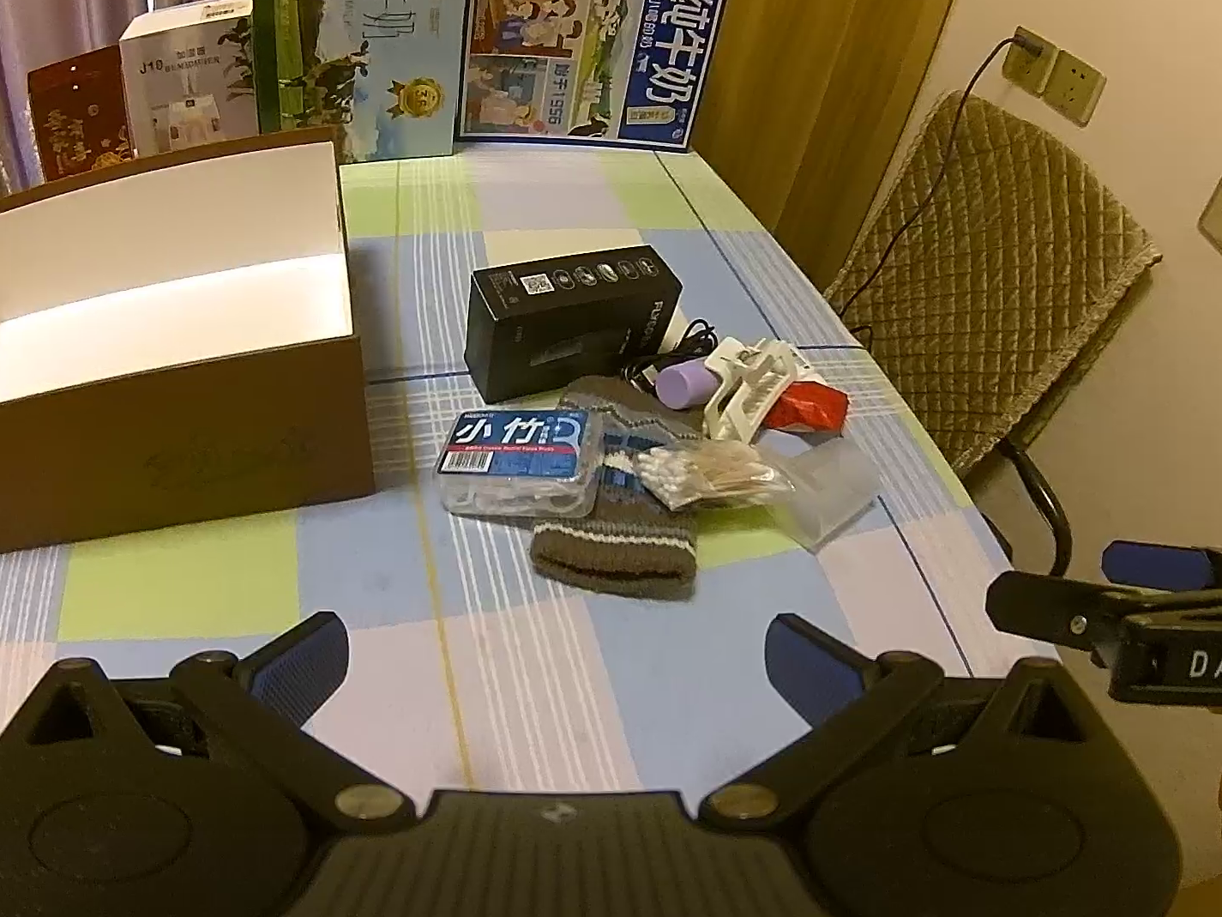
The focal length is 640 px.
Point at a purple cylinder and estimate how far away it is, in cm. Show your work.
Pixel: (684, 386)
Endpoints: (656, 393), (718, 378)
Span in the image = sqrt((718 - 656)**2 + (393 - 378)**2) = 64 px
True span ~ 4.2 cm
Distance = focal length * true span / span in the image = 640 * 4.2 / 64 = 42.0 cm
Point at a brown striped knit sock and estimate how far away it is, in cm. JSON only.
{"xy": [617, 544], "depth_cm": 32.6}
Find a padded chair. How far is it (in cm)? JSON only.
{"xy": [994, 261], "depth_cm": 71.4}
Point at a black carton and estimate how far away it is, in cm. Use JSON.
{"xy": [568, 316], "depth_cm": 37.1}
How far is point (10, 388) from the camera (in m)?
0.353
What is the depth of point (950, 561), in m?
0.378
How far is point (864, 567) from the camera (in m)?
0.366
